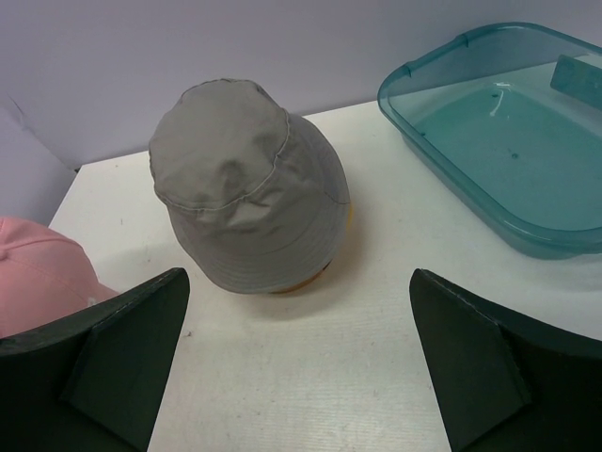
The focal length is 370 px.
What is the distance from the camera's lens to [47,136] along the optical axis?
781 mm

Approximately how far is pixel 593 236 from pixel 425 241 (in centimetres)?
17.2

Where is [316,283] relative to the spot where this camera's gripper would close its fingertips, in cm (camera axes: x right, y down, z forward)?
(2.5, 5.7, 32.6)

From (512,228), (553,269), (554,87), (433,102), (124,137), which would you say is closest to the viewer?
(512,228)

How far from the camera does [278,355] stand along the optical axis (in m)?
0.434

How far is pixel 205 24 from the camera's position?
1.853 ft

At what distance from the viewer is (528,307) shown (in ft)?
1.243

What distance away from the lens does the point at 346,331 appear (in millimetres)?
425

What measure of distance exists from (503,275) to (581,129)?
0.240m

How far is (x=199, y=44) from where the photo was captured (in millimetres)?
592

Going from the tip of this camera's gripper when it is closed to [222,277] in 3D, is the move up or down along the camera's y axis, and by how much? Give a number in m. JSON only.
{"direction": "down", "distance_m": 0.040}

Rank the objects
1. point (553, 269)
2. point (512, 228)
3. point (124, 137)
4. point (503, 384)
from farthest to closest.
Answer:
point (124, 137) → point (553, 269) → point (512, 228) → point (503, 384)

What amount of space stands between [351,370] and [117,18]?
60.7cm

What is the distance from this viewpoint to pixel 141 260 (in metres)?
0.600

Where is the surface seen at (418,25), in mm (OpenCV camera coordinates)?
(177, -295, 545)

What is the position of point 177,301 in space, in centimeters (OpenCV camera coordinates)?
(-4.5, 2.9, 13.8)

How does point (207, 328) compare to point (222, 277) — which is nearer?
point (222, 277)

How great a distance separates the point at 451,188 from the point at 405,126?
0.102 metres

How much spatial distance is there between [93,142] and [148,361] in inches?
31.93

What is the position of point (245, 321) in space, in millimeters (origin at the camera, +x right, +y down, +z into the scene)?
(-69, 124, 475)

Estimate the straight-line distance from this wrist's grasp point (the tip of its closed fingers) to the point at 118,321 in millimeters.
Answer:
70

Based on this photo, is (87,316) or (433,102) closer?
(87,316)

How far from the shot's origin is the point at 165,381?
0.414 ft

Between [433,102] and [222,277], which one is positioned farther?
[433,102]

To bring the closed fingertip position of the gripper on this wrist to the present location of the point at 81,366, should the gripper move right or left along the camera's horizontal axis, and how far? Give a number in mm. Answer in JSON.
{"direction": "left", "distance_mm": 44}

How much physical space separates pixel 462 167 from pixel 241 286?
0.338 m

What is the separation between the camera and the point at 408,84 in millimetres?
552
